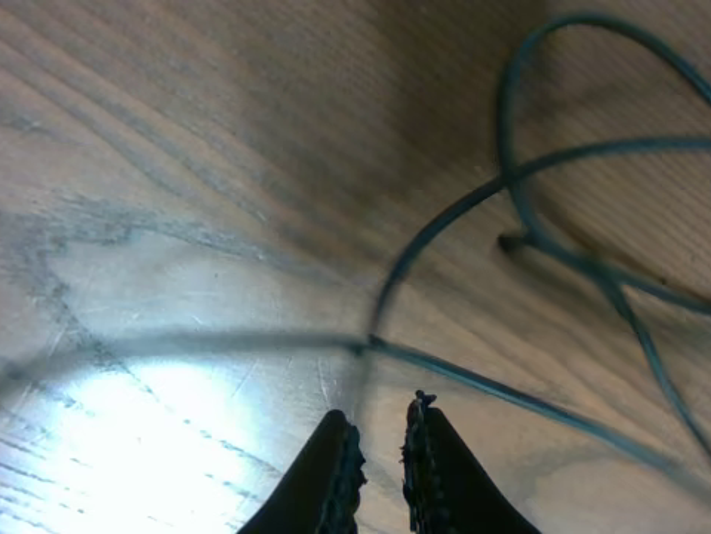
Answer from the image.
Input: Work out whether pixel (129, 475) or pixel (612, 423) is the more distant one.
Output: pixel (612, 423)
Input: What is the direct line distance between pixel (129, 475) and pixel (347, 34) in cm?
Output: 17.1
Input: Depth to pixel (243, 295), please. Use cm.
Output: 17.0
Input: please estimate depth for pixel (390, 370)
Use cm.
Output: 18.4
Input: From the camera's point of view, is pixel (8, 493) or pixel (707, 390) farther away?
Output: pixel (707, 390)
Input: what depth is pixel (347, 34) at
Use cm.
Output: 16.1
